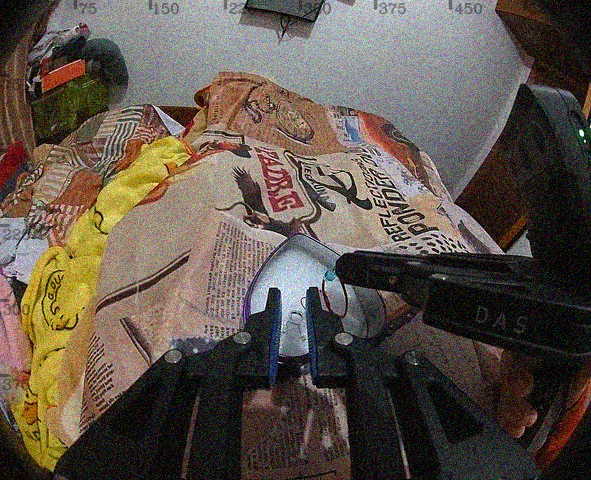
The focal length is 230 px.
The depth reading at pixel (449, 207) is 0.406 meters.
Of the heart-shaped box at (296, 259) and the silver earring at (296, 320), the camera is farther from the heart-shaped box.
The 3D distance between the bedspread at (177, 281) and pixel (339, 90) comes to 1.480 meters.
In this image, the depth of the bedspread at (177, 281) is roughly 0.151 meters.
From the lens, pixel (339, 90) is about 1.203 meters away.
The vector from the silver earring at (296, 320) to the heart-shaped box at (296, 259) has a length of 0.054 meters.
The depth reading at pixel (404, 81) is 1.141 meters.
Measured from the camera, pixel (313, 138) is 0.562 meters away.
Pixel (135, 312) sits 0.145 meters from the camera.
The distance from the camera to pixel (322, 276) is 0.175 meters.
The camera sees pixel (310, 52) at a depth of 0.996 meters.
